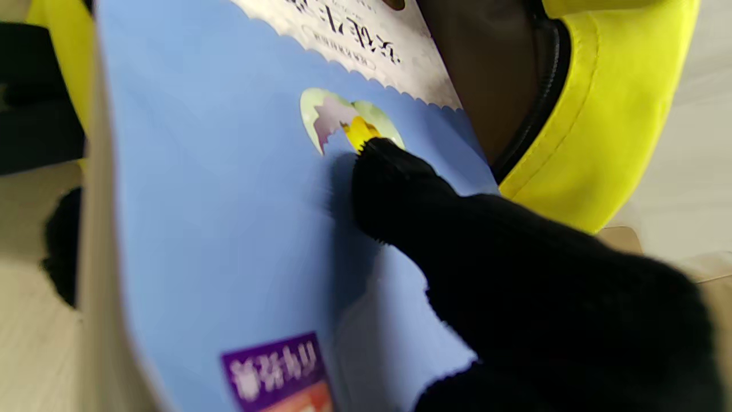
Question: ok so the point at (34, 182) and the point at (665, 170), which one is further away from the camera in this shot
Answer: point at (665, 170)

Question: ok so the point at (664, 338) and the point at (662, 230), which one is further away from the camera in this shot
Answer: point at (662, 230)

Question: Find the depth of the point at (22, 174). Answer in m. Number only.
Answer: 0.13

Question: Let me know the depth of the point at (16, 165). Answer in m. Number only.
Answer: 0.12

